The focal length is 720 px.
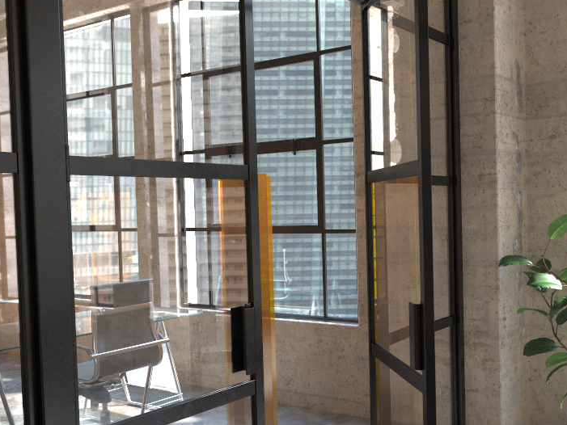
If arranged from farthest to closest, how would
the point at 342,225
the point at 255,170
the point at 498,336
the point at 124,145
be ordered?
the point at 342,225 > the point at 498,336 > the point at 255,170 > the point at 124,145

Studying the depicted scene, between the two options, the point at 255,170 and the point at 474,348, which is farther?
the point at 474,348

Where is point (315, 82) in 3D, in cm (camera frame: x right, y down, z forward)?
(23, -92, 507)

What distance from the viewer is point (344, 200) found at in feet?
16.2

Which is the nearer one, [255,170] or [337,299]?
[255,170]

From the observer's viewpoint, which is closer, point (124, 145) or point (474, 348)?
point (124, 145)

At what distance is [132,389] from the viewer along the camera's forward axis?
2098 millimetres

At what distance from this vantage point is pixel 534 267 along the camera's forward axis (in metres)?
3.53

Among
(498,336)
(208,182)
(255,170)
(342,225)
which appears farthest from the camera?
(342,225)

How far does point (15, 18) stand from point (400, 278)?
158cm

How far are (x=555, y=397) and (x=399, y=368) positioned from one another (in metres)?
1.76

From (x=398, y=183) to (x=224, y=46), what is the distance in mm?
813

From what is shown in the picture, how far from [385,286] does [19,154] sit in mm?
1595

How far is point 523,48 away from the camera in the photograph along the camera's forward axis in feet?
13.4

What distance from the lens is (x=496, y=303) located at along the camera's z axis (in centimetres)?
376

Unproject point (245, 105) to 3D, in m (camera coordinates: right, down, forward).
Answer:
(-0.13, -0.37, 2.52)

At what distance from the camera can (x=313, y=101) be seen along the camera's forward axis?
16.7 ft

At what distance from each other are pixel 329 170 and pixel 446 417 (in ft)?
6.41

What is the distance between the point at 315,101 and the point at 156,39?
2.94 m

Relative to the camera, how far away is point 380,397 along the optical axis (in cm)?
304

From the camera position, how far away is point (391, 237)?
9.20 ft

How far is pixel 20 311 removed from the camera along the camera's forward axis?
1828 mm

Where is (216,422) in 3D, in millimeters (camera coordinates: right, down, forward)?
(-223, 700, 2373)
